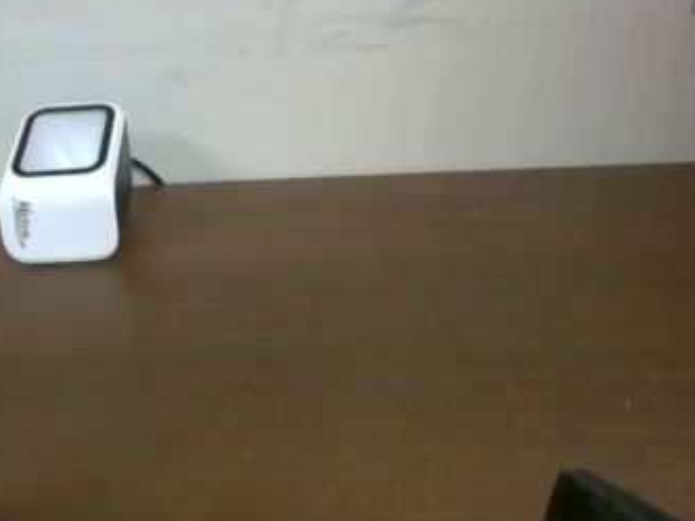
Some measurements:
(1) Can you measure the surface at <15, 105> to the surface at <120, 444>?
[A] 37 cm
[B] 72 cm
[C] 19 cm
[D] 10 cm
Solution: A
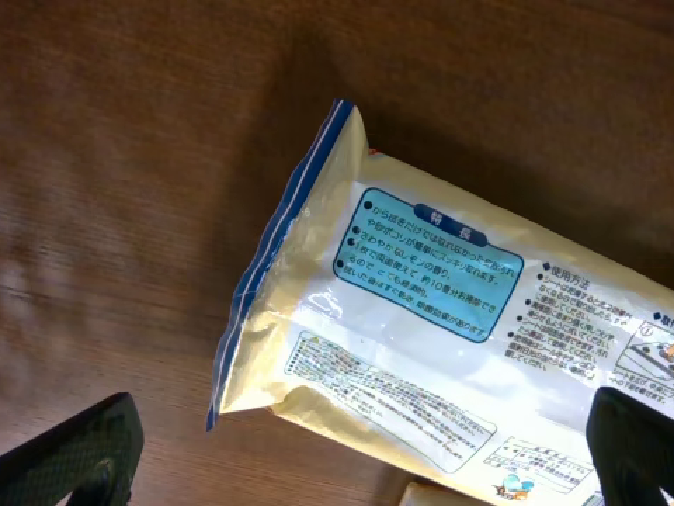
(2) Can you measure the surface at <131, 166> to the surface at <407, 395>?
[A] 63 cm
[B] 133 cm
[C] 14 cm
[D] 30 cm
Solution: C
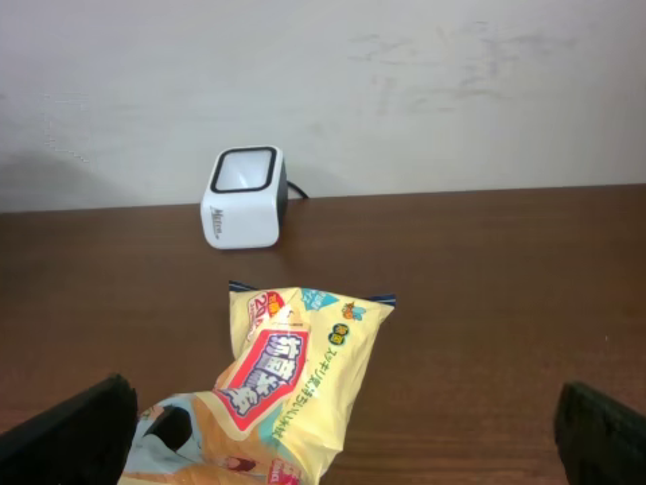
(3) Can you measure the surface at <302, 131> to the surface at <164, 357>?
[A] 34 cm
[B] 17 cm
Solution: A
